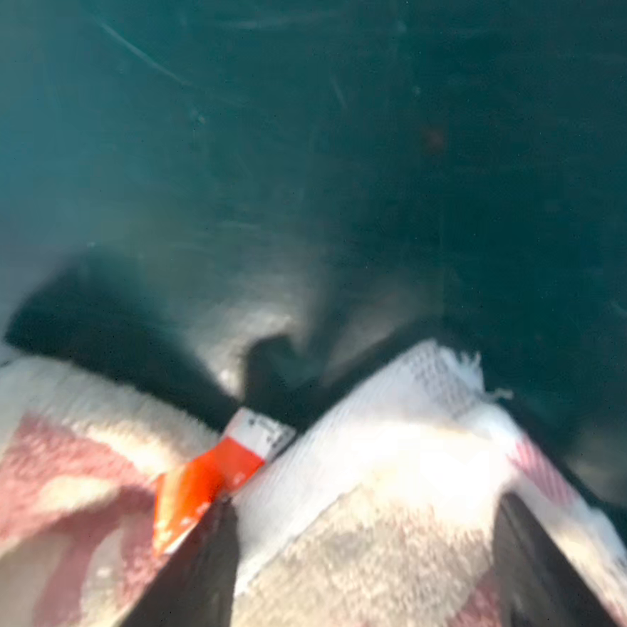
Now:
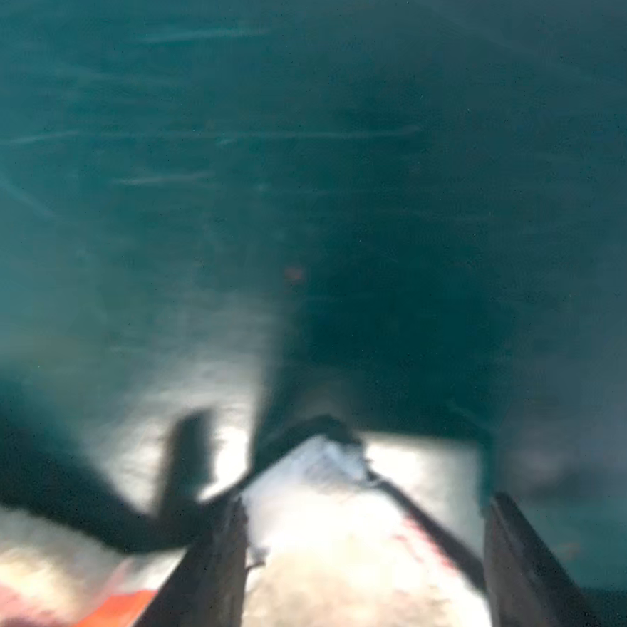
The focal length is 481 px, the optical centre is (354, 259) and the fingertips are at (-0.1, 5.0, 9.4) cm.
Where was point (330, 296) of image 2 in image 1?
[473, 167]
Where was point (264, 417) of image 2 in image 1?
[383, 310]
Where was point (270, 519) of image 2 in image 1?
[376, 423]
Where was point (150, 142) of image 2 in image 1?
out of view
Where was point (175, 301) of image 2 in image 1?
[293, 171]
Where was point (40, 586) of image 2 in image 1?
[151, 458]
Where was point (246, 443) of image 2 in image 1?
[357, 337]
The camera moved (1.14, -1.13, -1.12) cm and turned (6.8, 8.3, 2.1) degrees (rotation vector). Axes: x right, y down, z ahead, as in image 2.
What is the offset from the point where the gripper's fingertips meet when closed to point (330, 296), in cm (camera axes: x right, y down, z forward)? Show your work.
In image 1: (473, 167)
Lens distortion: small, but non-square pixels can throw off triangulation
Depth by eye: about 8.9 cm
Right of the camera = (x - centre x) * depth / focal length = (330 - 354) * 8.9 / 481 = -0.4 cm
Down from the camera = (y - centre y) * depth / focal length = (296 - 259) * 8.9 / 481 = 0.7 cm
From the fingertips = (right, down, depth) - fingertips = (-0.4, 0.7, 8.9) - (-0.1, 5.0, 9.4) = (-0.3, -4.3, -0.5) cm
Is that point where the fingertips would close? no
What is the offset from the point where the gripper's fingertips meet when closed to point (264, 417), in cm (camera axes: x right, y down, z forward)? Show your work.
In image 1: (383, 310)
Lens distortion: small
Corrected for the turn = (383, 310) rotated by (-6.8, -8.3, -2.1) degrees = (316, 369)
Parallax in x = 316 - 264 = 52 px
Pixels from centre = 316 - 354 = -38 px
Depth = (focal length * move right - pixels from centre * move ahead) / parallax = (481 * 1.14 - (-38) * (-1.12)) / 52 = (548.34 - 42.56) / 52 = 505.78 / 52 = 9.7 cm
Right of the camera: about -1.8 cm
Down from the camera: about 3.0 cm
From the fingertips = (right, down, depth) - fingertips = (-1.8, 3.0, 9.7) - (-0.1, 5.0, 9.4) = (-1.7, -2.0, 0.3) cm
Is that point where the fingertips would close? maybe
